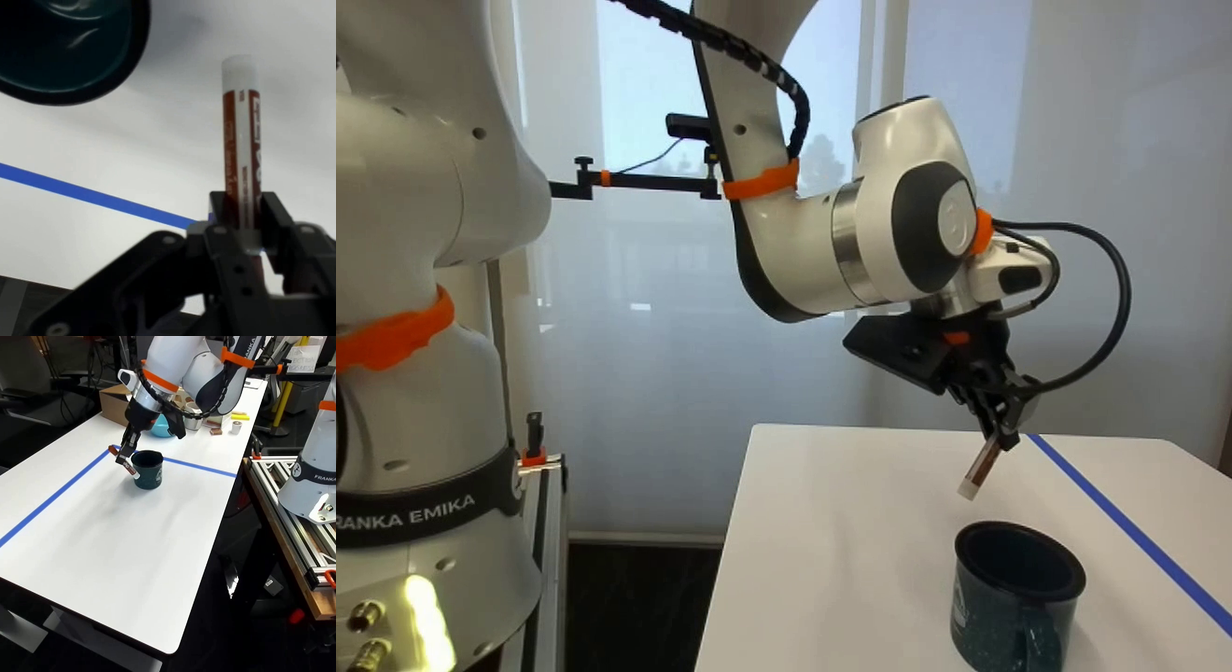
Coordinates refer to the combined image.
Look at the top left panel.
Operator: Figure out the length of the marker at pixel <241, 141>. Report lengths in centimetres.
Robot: 8.3 cm.
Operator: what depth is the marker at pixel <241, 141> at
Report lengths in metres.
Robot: 0.165 m.
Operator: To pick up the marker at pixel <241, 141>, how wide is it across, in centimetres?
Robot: 1.7 cm.
